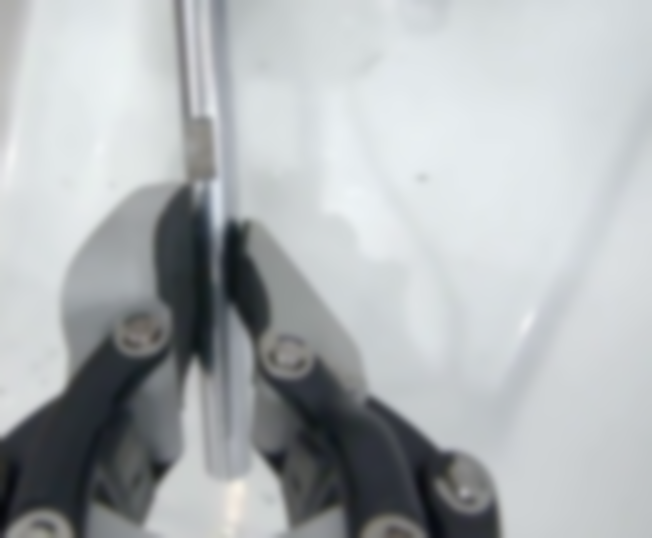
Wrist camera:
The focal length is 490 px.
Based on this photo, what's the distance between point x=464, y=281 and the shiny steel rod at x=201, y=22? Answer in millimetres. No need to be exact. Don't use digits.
One hundred two millimetres
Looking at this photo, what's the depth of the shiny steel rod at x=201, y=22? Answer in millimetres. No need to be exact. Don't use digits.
One hundred four millimetres
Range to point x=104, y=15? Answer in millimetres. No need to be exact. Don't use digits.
One hundred twenty-five millimetres
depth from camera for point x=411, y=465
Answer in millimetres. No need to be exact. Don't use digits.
Eighty-five millimetres
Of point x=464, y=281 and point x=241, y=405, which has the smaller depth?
Point x=241, y=405
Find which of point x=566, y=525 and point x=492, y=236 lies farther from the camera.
Point x=566, y=525
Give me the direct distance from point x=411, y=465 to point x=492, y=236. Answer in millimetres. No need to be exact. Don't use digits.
Eighty-three millimetres
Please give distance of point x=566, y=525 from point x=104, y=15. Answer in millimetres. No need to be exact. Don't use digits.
Two hundred fifteen millimetres
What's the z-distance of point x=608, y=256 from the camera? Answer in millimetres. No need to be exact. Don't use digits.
One hundred fifty-two millimetres
